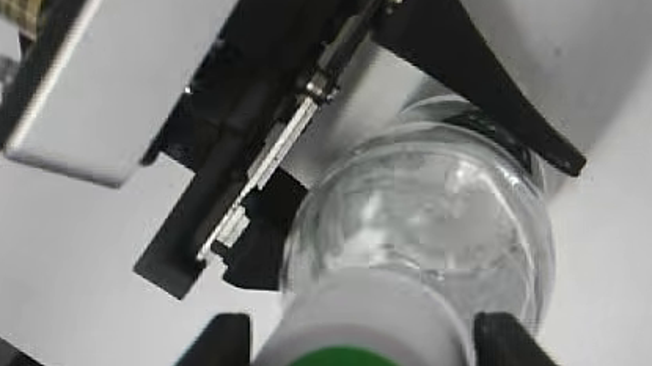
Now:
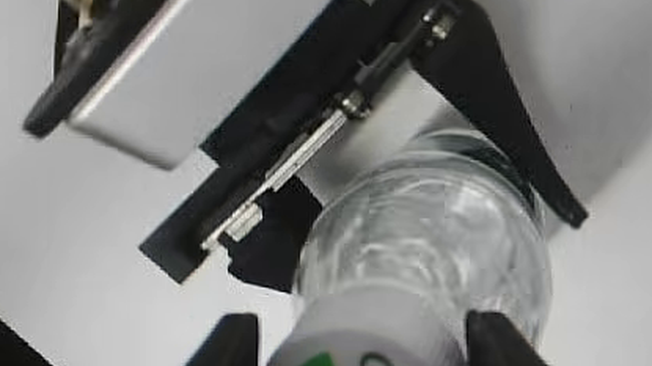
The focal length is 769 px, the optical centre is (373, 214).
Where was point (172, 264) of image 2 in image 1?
[168, 281]
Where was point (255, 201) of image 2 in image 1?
[241, 204]
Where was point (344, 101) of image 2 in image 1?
[308, 85]
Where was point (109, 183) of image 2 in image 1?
[105, 205]
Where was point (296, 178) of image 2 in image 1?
[282, 172]
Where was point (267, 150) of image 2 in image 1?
[239, 149]
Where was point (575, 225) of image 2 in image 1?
[573, 174]
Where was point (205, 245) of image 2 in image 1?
[200, 256]
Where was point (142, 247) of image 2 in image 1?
[136, 268]
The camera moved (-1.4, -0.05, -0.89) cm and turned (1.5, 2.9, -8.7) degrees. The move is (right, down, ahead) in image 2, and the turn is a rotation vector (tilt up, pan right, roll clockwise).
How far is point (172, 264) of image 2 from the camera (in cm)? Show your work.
In image 1: (168, 281)
Lens distortion: small
Without the rotation = (168, 281) rotated by (-1.5, -2.9, 8.7) degrees = (116, 267)
Parallax in x = 116 - 172 = -56 px
Pixels from centre = 116 - 373 = -257 px
Depth = (focal length · move right - pixels from centre · move ahead) / parallax = (769 · (-1.4) - (-257) · (-0.89)) / (-56) = (-1076.6 - 228.73) / (-56) = -1305.33 / (-56) = 23.3 cm
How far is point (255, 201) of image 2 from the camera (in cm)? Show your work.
In image 1: (241, 204)
Lens distortion: small
Without the rotation = (241, 204) rotated by (-1.5, -2.9, 8.7) degrees = (202, 201)
Parallax in x = 202 - 255 = -53 px
Pixels from centre = 202 - 373 = -171 px
Depth = (focal length · move right - pixels from centre · move ahead) / parallax = (769 · (-1.4) - (-171) · (-0.89)) / (-53) = (-1076.6 - 152.19) / (-53) = -1228.79 / (-53) = 23.2 cm
